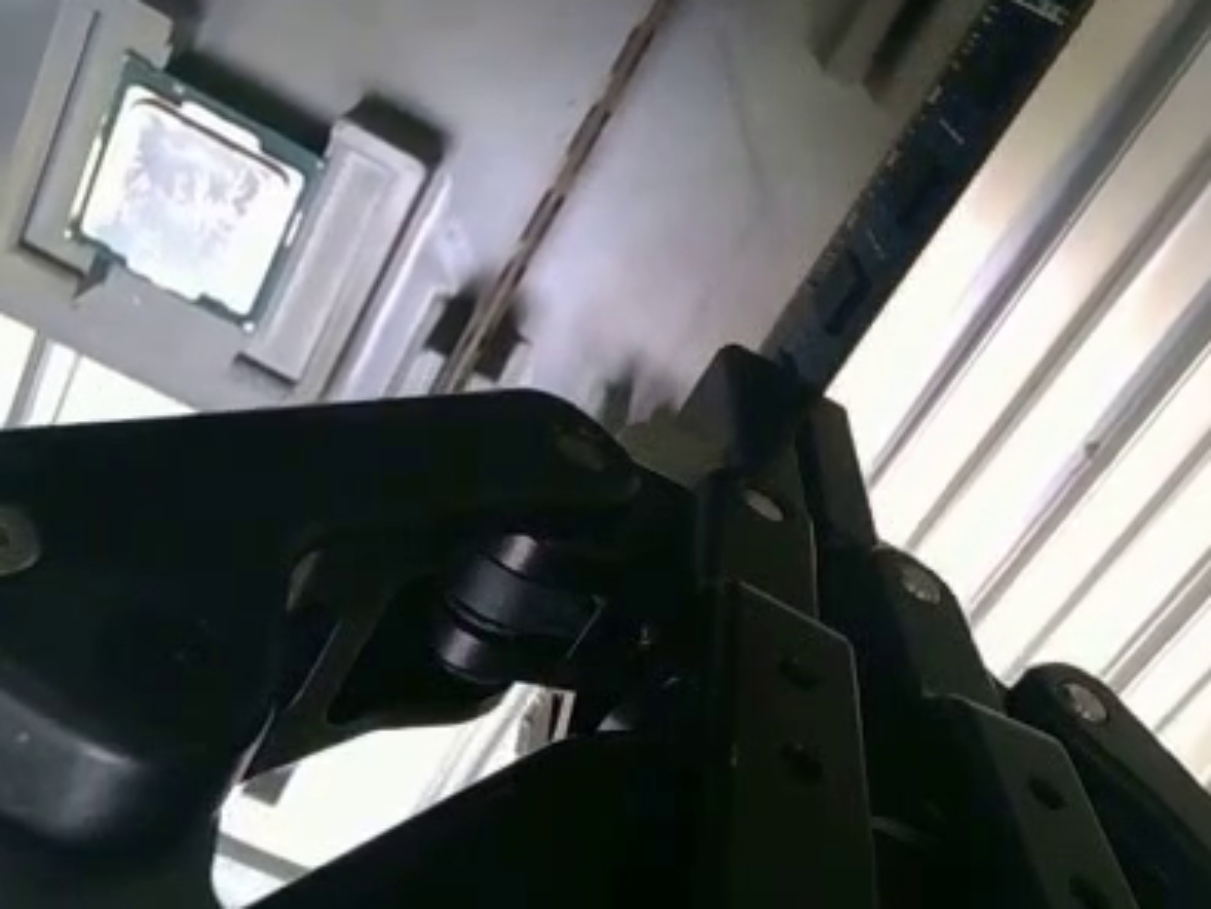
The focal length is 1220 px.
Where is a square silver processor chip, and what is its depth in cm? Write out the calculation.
Position in the image: (186, 195)
Opposite edges: (96, 161), (287, 238)
Size in pixels = √((287 − 96)² + (238 − 161)²) = 206 px
Physical size ≈ 3.5 cm
Distance from the camera = focal length × physical size / size in pixels = 1220 × 3.5 / 206 = 20.7 cm
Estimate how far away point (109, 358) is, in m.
0.239
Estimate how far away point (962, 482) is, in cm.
25.9
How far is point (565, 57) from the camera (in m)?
0.212
